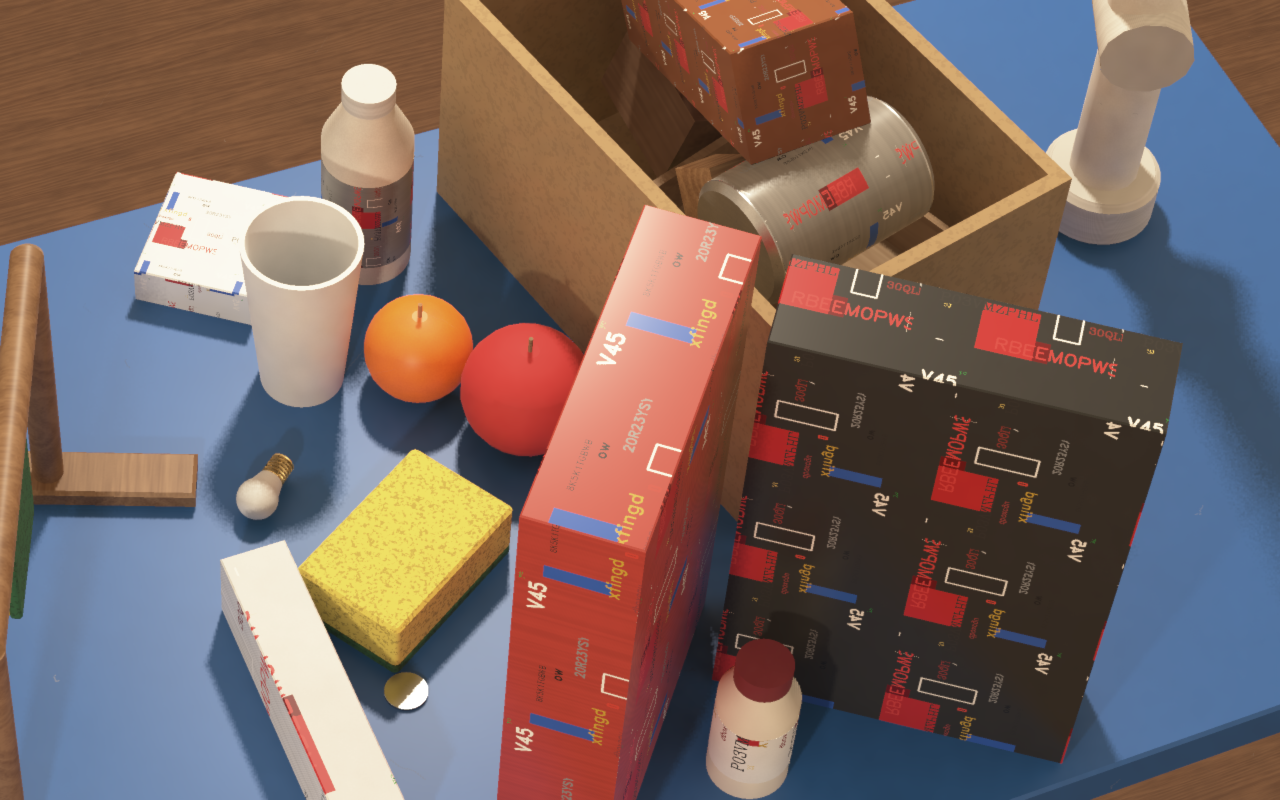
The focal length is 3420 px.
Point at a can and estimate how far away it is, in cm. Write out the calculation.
Position in the image: (825, 195)
Opposite edges: (792, 150), (854, 256)
Size in the image = sqrt((854 - 792)^2 + (256 - 150)^2) = 123 px
True size: about 6.6 cm
Depth = focal length * true size / size in the image = 3420 * 6.6 / 123 = 183.5 cm
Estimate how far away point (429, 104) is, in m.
3.090
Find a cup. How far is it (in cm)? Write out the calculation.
Position in the image: (301, 295)
Opposite edges: (248, 301), (355, 301)
Size in the image = 355 - 248 = 107 px
True size: about 5.7 cm
Depth = focal length * true size / size in the image = 3420 * 5.7 / 107 = 182.2 cm
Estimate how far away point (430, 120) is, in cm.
307.7
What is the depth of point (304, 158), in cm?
303.7
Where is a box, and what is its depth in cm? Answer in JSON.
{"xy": [199, 248], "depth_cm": 194.5}
